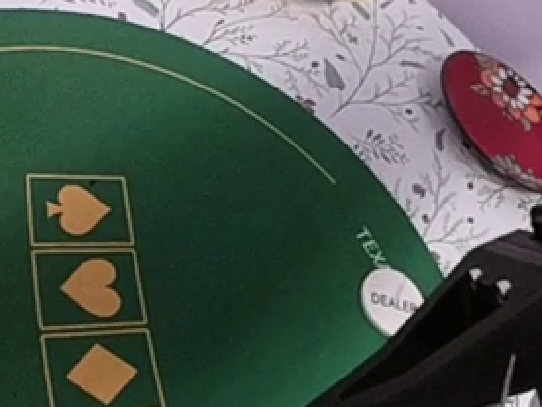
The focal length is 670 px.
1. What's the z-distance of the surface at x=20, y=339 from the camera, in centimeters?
29.7 centimeters
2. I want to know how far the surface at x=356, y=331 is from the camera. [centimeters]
38.4 centimeters
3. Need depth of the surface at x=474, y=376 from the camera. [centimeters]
13.8 centimeters
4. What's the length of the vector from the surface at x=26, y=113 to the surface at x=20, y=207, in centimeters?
6.3 centimeters
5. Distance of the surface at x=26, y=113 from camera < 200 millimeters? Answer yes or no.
no
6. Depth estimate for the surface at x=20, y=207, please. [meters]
0.333 meters
